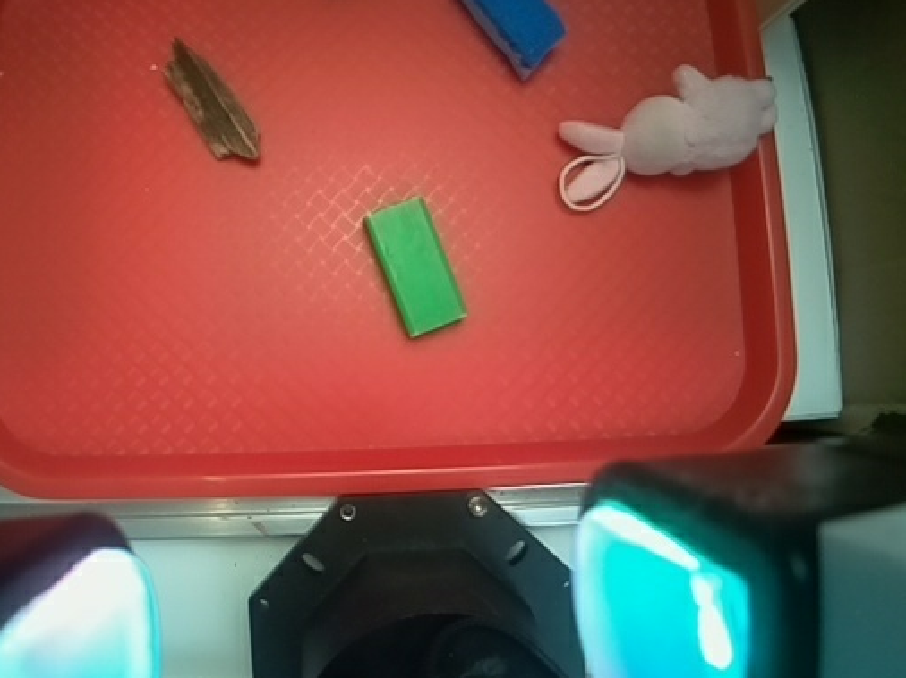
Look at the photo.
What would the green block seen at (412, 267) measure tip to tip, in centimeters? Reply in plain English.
It comes to about 5.9 cm.

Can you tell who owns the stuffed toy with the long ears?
No, I can't tell who owns it from what I see.

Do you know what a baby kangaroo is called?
A joey

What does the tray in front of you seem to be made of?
Molded plastic

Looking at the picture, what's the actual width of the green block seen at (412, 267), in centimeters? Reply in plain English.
Just about 2.8 cm.

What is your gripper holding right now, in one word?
Nothing

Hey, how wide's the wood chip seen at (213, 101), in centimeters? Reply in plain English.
The wood chip seen at (213, 101): about 2.3 cm.

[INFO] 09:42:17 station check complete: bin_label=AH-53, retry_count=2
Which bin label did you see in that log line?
The bin label in the log line is AH-53.

